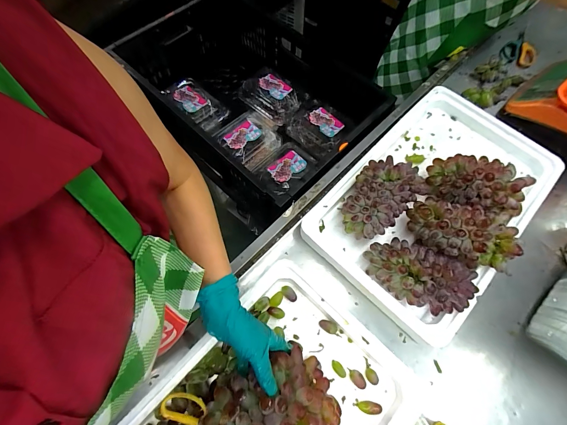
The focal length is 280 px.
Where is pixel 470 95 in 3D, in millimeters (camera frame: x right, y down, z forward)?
(451, -283, 683)

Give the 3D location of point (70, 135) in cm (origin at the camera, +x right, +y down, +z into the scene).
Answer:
(-11.1, -4.0, 14.7)

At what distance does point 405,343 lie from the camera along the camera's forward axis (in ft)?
1.603

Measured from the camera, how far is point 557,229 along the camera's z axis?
0.578m

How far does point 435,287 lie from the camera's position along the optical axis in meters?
0.432

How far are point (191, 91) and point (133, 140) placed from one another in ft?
2.554

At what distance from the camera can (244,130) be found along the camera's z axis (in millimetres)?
774

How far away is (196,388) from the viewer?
43.0cm

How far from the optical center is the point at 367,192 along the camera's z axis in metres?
0.486

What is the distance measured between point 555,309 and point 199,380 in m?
0.584

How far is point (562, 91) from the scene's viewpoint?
22.33 inches

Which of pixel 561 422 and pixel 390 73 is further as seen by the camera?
pixel 390 73

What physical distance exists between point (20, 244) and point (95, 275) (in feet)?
0.140

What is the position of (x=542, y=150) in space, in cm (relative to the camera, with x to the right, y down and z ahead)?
(53.8, -12.8, 58.9)

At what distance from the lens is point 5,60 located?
12.7cm

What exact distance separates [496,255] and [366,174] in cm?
25.0

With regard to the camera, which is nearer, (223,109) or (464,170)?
(464,170)

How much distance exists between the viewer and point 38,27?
0.129 metres

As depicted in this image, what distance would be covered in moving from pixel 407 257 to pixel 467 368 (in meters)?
0.230

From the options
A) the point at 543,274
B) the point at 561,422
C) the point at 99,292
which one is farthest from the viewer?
the point at 543,274

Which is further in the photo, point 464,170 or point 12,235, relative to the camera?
point 464,170

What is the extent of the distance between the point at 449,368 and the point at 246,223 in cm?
113.9

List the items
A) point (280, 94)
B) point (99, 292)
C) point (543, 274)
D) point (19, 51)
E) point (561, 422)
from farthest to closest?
1. point (280, 94)
2. point (543, 274)
3. point (561, 422)
4. point (99, 292)
5. point (19, 51)
